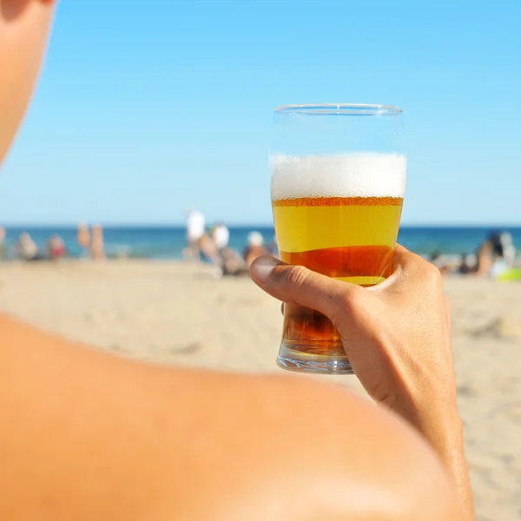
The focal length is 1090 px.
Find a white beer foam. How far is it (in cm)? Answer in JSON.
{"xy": [338, 175], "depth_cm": 60.8}
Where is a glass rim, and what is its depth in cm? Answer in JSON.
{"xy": [339, 109], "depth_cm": 61.2}
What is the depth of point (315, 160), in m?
0.613
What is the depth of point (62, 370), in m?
0.323
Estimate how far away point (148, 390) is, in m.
0.326
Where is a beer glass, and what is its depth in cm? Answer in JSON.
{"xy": [335, 211], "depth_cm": 60.3}
